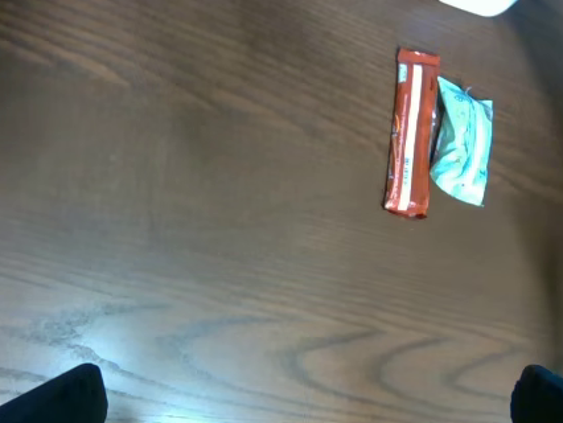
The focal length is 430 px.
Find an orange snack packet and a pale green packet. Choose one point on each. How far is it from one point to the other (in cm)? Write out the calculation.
Orange snack packet: at (406, 194), depth ≈ 44.3 cm
Pale green packet: at (463, 146), depth ≈ 44.7 cm
Offset across the image ≈ 7.9 cm
Depth offset = 44.7 - 44.3 = 0.4 cm
Total distance = sqrt(offset across the image^2 + depth offset^2) = sqrt(7.9^2 + 0.4^2) = 7.9 cm
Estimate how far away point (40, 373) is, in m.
0.352
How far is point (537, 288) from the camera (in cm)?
51.9
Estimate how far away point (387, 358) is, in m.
0.455
